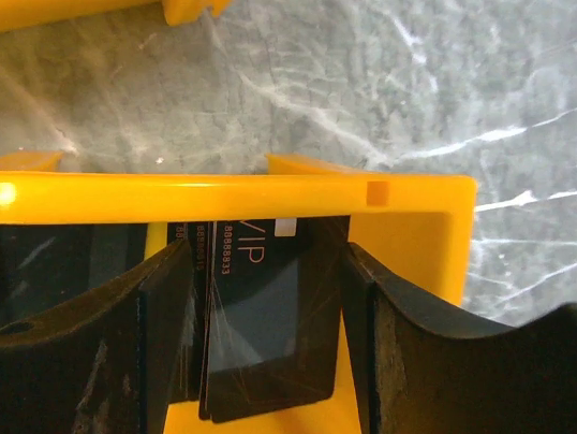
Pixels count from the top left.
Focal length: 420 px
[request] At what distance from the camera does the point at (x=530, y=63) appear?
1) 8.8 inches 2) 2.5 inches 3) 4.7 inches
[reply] 1
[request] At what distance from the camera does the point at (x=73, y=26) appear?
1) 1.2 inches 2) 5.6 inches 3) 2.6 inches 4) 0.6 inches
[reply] 2
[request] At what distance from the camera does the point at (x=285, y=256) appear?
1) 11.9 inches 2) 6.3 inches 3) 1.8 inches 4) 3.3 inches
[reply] 2
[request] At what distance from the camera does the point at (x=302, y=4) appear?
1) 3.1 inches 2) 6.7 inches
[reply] 2
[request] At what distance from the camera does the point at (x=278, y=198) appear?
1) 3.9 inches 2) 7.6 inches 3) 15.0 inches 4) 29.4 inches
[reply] 1
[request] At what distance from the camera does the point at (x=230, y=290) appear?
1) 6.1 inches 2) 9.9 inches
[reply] 1
